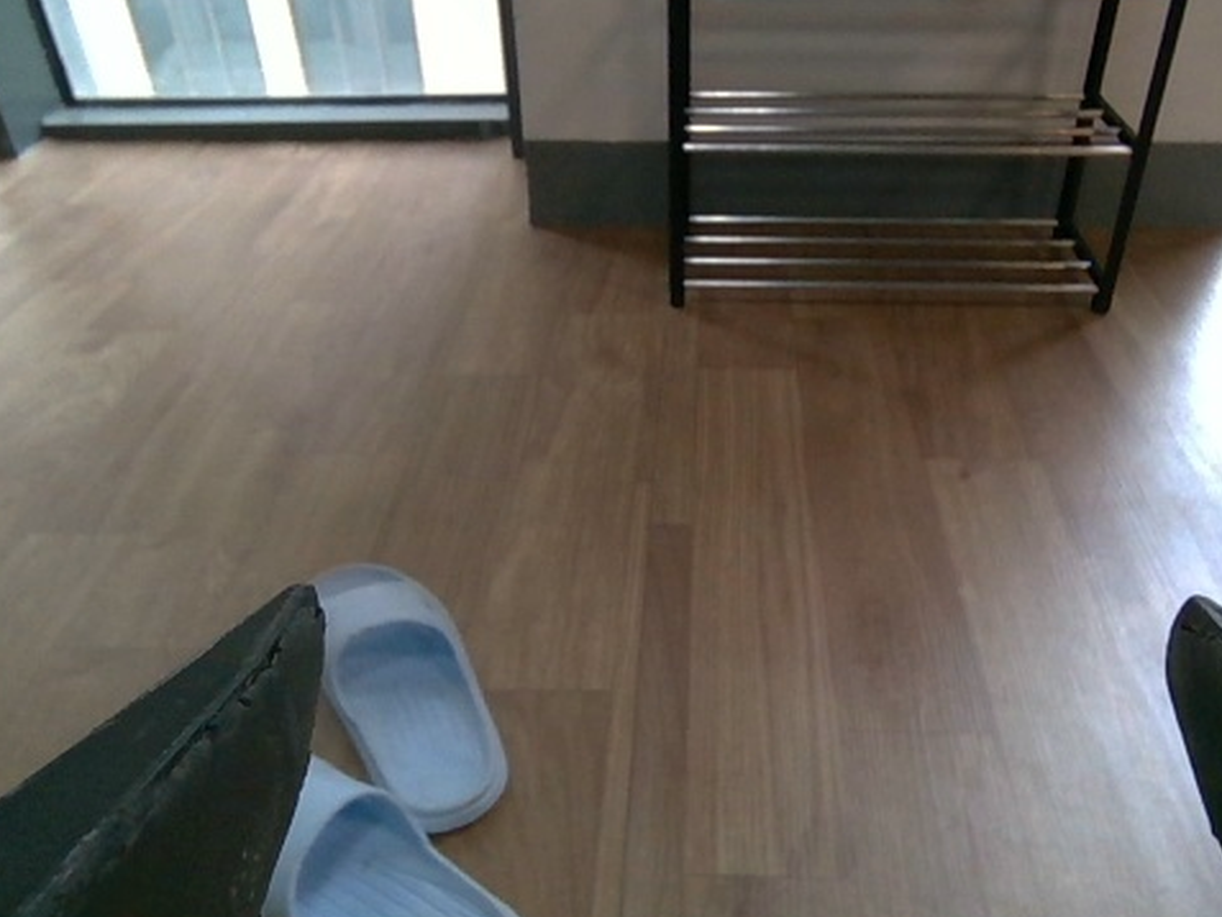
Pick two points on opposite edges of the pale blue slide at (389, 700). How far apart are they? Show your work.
Actual size ~ 9.1 cm
Endpoints: (342, 720), (469, 667)
Size in pixels = sqrt((469 - 342)**2 + (720 - 667)**2) = 138 px
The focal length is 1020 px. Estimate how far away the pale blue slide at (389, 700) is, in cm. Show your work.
Distance = focal length * actual size / size in pixels = 1020 * 9.1 / 138 = 67.3 cm
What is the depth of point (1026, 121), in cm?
131.6
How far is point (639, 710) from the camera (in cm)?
73.1
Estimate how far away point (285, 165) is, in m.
1.736
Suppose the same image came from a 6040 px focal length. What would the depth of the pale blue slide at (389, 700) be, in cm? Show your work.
Distance = focal length * actual size / size in pixels = 6040 * 9.1 / 138 = 398.3 cm
